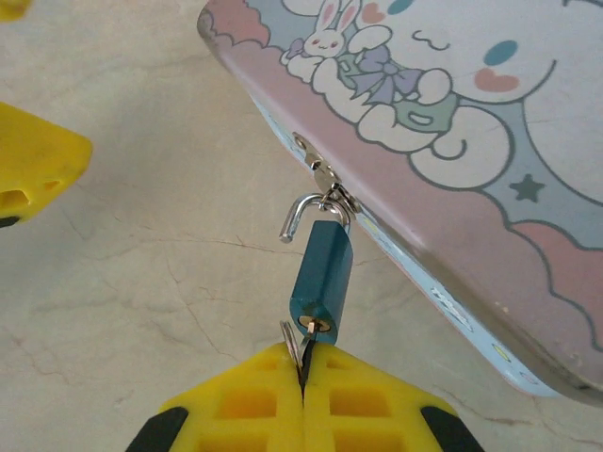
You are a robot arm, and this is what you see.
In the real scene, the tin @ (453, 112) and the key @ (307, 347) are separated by 6.5 centimetres, point to point.
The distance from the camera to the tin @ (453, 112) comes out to 8.7 centimetres.
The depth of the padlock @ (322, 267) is 9.7 centimetres.
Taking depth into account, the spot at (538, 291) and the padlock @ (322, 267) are 4.9 centimetres apart.
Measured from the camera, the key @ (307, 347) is 8.8 centimetres away.
